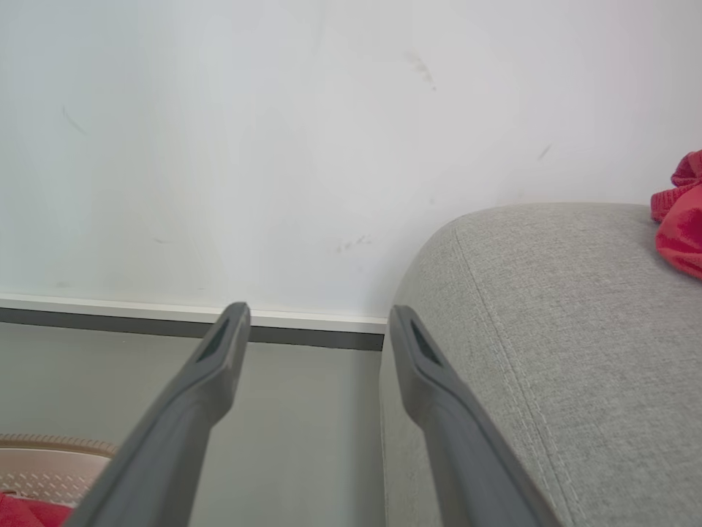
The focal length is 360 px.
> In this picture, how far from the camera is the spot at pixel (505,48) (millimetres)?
392 mm
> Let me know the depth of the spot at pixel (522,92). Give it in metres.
0.414 m
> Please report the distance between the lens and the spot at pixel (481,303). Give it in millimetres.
237 mm
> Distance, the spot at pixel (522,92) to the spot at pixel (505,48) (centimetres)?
5.0 cm
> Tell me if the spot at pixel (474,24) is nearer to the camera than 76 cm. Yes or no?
yes
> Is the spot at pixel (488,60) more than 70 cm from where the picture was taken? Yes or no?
no
